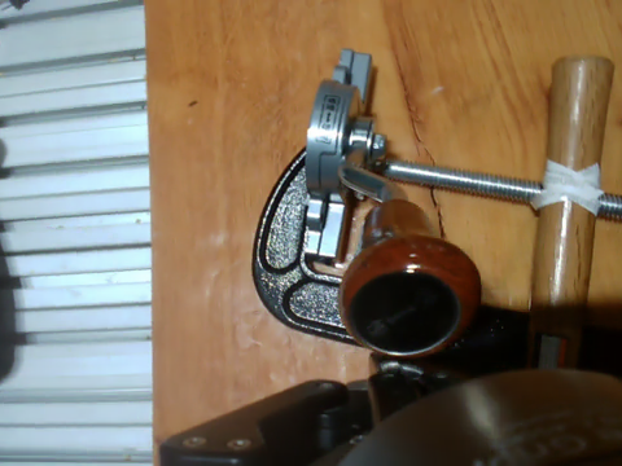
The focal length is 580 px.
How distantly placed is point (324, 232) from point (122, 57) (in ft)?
0.771

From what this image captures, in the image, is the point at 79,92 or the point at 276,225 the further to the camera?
the point at 79,92

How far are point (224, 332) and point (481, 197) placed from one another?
0.211 metres

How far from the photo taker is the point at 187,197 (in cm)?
45.5

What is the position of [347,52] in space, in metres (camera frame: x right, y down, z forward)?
(0.026, -0.128, 0.417)

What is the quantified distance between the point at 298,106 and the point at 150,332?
0.681 ft

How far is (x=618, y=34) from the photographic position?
421mm

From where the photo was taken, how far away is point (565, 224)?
36.2 centimetres

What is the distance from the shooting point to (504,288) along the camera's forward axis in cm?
41.1

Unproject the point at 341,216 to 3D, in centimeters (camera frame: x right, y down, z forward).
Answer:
(2.1, -1.1, 39.8)

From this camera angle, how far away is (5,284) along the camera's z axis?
472 millimetres

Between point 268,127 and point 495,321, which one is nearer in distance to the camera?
point 495,321

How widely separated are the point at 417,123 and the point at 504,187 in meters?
0.080

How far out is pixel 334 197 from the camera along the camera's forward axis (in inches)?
15.25

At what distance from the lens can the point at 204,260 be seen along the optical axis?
0.446 meters

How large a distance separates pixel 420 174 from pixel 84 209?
0.267 metres

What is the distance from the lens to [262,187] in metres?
0.447

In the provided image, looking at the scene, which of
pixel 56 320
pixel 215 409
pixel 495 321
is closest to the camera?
pixel 495 321

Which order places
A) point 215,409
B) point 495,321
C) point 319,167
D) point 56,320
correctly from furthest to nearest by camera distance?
point 56,320 > point 215,409 > point 495,321 > point 319,167

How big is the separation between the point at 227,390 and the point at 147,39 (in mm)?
288

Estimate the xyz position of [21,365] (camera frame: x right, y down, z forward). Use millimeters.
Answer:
(-230, 106, 461)

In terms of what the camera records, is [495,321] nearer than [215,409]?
Yes

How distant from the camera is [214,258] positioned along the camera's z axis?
17.53 inches
